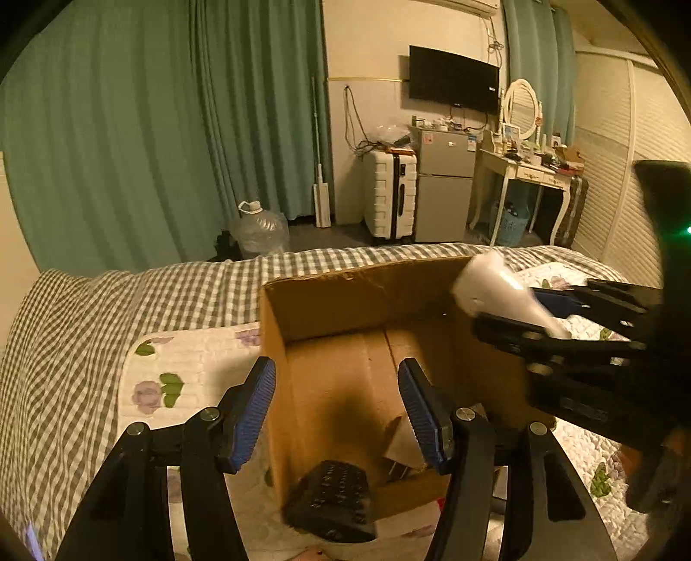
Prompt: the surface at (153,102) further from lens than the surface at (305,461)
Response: yes

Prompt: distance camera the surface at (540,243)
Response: about 175.5 cm

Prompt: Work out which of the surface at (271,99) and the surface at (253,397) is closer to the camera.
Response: the surface at (253,397)

